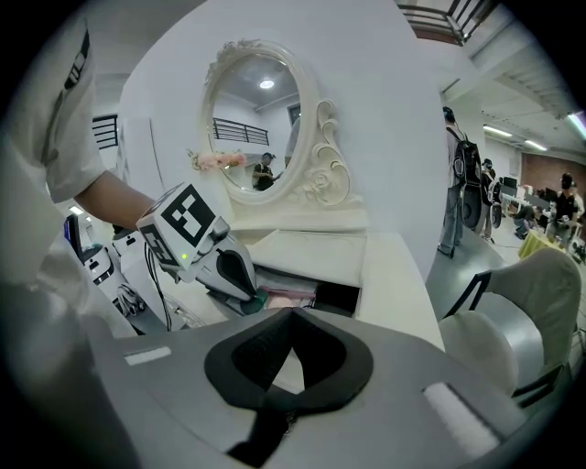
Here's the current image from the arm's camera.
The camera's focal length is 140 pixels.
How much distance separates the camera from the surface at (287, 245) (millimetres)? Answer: 311 millimetres
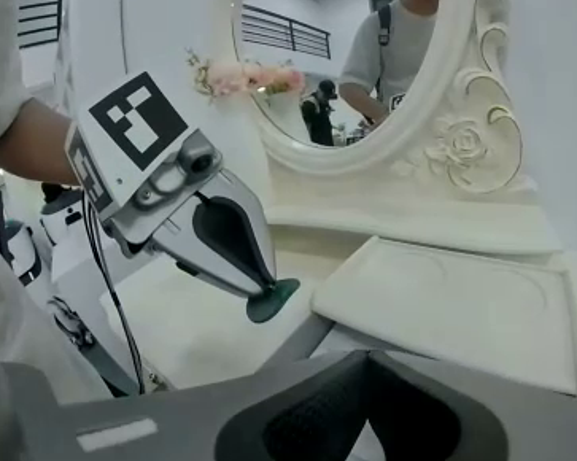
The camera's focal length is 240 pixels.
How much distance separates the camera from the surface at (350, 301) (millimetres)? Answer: 225 millimetres
